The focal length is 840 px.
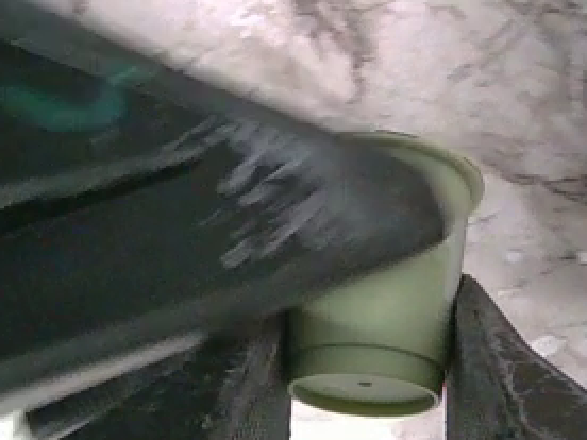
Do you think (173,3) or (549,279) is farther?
(173,3)

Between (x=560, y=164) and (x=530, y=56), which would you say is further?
(x=530, y=56)

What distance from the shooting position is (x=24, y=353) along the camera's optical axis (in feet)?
0.353

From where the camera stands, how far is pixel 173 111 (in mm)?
121

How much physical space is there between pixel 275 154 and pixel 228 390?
1.53 inches

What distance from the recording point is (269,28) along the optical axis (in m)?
0.356

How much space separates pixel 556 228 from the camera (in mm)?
246

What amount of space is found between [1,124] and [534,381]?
78 millimetres

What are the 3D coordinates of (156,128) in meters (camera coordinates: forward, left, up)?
(0.120, 0.019, 0.013)

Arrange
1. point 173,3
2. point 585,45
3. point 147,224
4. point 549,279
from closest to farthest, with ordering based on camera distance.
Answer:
point 147,224 < point 549,279 < point 585,45 < point 173,3

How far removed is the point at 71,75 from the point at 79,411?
0.059 metres

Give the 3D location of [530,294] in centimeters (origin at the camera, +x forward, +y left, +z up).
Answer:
(24.2, -7.0, -2.2)

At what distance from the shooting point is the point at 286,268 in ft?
0.376

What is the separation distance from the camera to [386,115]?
30.0 centimetres

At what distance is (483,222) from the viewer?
261 millimetres

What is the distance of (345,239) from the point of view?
117 millimetres

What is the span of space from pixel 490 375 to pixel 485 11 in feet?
0.719

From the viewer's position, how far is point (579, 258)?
0.238 m

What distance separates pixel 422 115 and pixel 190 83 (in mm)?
180

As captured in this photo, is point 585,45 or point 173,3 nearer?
point 585,45

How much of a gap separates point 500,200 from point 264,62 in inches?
5.13

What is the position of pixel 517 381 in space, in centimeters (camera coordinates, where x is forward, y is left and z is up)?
(9.8, -2.7, -1.9)

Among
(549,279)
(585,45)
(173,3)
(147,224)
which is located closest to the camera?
(147,224)
